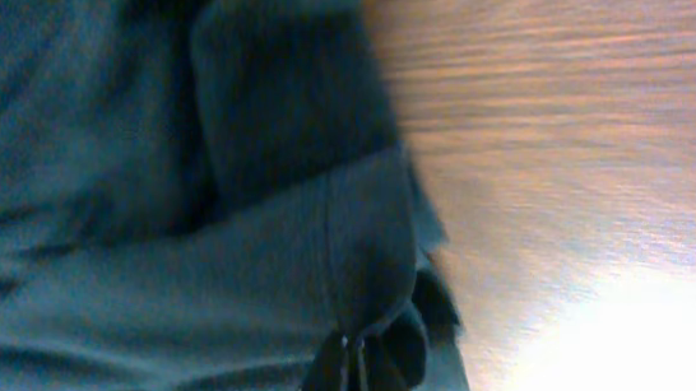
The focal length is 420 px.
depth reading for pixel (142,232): 178 millimetres
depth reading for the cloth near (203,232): 169 millimetres
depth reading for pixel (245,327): 164 millimetres
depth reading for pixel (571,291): 134 millimetres
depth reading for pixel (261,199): 160 millimetres
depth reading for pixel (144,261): 177 millimetres
